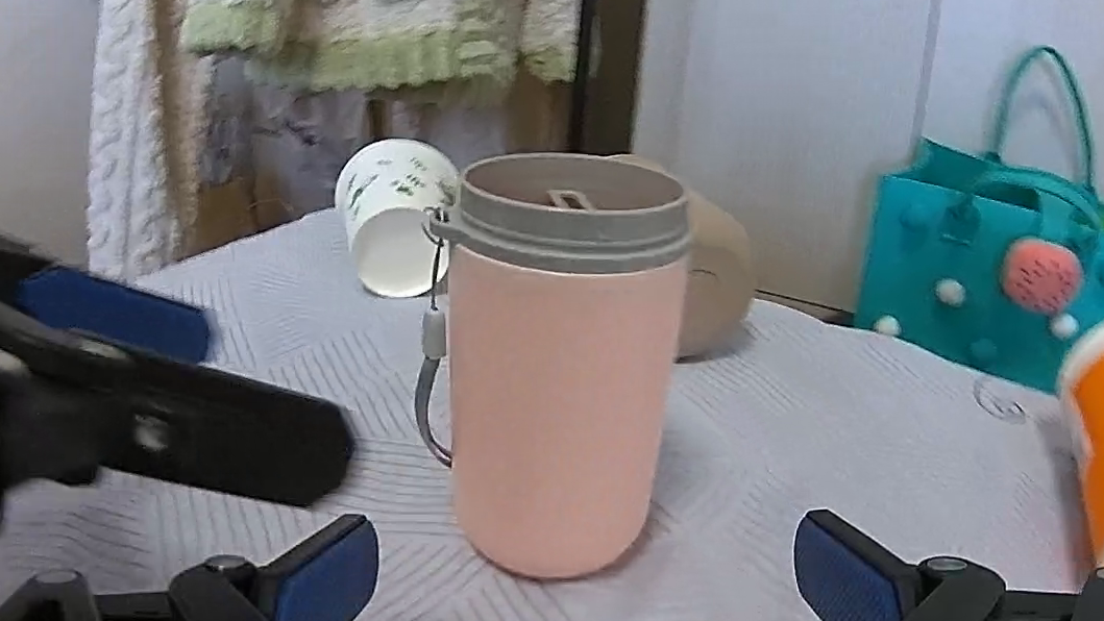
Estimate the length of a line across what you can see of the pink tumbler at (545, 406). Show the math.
Real size ≈ 11.8 cm
Edges: (529, 576), (571, 155)
Size in pixels = √((571 - 529)² + (576 - 155)²) = 423 px
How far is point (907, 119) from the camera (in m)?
0.826
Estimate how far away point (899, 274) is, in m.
0.723
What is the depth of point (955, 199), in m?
0.658
